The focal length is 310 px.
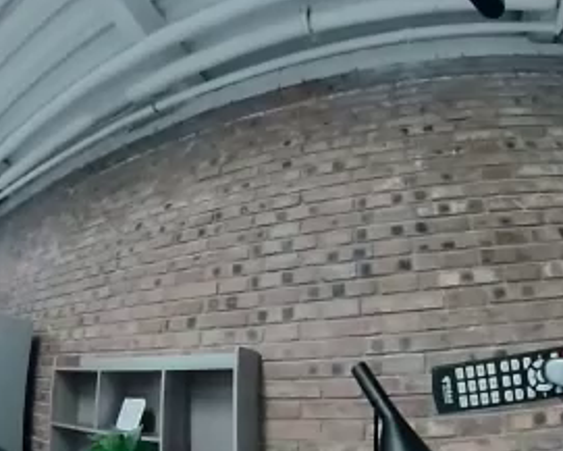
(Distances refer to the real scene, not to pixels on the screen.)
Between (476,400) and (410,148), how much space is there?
997 mm

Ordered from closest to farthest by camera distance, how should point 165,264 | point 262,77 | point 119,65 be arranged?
point 165,264
point 119,65
point 262,77

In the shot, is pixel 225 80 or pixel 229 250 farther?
pixel 225 80

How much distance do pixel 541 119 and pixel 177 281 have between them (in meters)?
1.51

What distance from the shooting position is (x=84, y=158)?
1.99 meters

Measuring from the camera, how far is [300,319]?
917 millimetres

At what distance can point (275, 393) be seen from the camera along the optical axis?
0.83 m

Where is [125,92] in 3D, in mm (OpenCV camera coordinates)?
(-772, -680, 1537)

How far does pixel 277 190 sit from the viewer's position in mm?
1203

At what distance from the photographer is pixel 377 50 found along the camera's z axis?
1386 mm

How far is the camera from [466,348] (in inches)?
27.35

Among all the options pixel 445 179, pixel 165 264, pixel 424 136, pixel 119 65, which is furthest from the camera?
pixel 119 65

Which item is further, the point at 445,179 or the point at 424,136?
the point at 424,136

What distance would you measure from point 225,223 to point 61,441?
1117 mm

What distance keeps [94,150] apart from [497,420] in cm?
243.4

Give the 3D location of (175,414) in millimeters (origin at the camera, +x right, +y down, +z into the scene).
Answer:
(-345, 557, 834)

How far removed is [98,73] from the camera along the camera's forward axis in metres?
1.44

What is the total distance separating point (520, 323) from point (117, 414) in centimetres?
135.6

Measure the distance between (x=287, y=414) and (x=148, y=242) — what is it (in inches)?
36.83

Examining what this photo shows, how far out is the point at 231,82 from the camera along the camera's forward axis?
149.8 centimetres

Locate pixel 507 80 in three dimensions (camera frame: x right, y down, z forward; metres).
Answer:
(0.899, -0.664, 1.109)

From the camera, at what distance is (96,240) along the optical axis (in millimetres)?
1523
